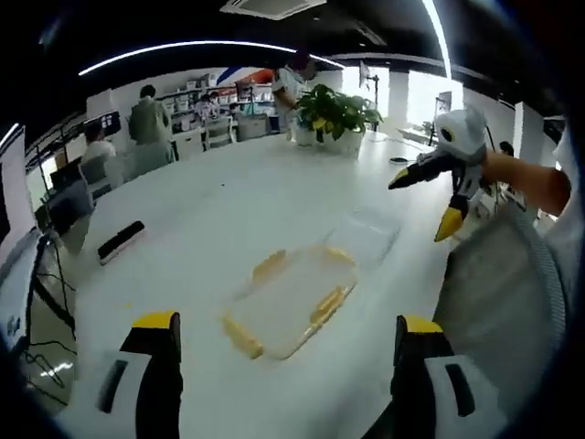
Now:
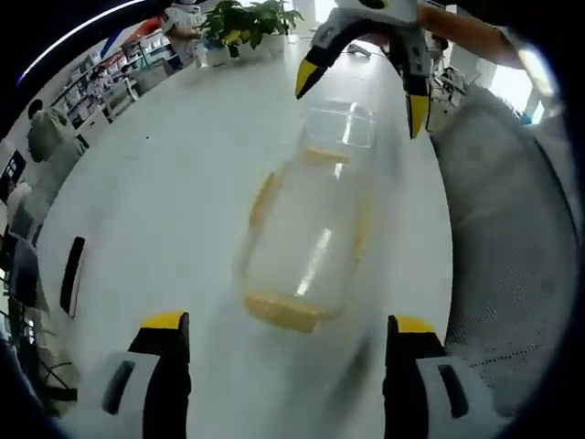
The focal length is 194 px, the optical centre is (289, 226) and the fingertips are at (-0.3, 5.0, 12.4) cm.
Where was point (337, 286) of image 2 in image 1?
[289, 339]
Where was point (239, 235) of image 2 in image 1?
[245, 280]
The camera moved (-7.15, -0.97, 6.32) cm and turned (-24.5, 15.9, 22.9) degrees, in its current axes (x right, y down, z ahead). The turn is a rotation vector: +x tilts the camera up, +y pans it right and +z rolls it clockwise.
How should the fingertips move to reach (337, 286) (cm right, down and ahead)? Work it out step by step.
Same point in image 1: (289, 339)
Lens distortion: large, but it has little effect on this depth
Without the rotation = (289, 339) rotated by (24.5, -15.9, -22.9) degrees = (262, 250)
Shift in x = 262 − 337 = -75 px
Pixels from centre = 262 − 289 = -27 px
Depth = (focal length × move right − pixels from centre × move ahead) / shift = (194 × (-7.15) − (-27) × 6.32) / (-75) = (-1387.1 − (-170.64)) / (-75) = -1216.46 / (-75) = 16.2 cm
Right of the camera ≈ 4.3 cm
Down from the camera ≈ 5.4 cm
Offset = (right, down, depth) − fingertips = (4.3, 5.4, 16.2) − (-0.3, 5.0, 12.4) = (4.6, 0.4, 3.8) cm
Between the fingers? no
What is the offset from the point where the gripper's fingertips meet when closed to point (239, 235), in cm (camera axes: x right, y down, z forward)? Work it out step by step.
Same point in image 1: (245, 280)
Lens distortion: small
Without the rotation = (245, 280) rotated by (24.5, -15.9, -22.9) degrees = (197, 223)
Shift in x = 197 − 239 = -42 px
Pixels from centre = 197 − 289 = -92 px
Depth = (focal length × move right − pixels from centre × move ahead) / shift = (194 × (-7.15) − (-92) × 6.32) / (-42) = (-1387.1 − (-581.44)) / (-42) = -805.66 / (-42) = 19.2 cm
Right of the camera ≈ -5.1 cm
Down from the camera ≈ 1.0 cm
Offset = (right, down, depth) − fingertips = (-5.1, 1.0, 19.2) − (-0.3, 5.0, 12.4) = (-4.8, -4.0, 6.8) cm
Between the fingers? no
